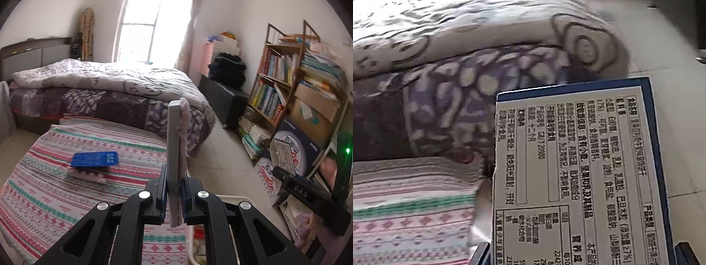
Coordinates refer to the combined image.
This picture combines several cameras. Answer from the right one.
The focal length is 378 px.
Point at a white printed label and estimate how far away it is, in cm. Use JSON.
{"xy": [581, 200], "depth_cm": 11.5}
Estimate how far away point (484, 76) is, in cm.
57.2
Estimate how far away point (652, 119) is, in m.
0.124
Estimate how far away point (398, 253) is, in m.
0.402
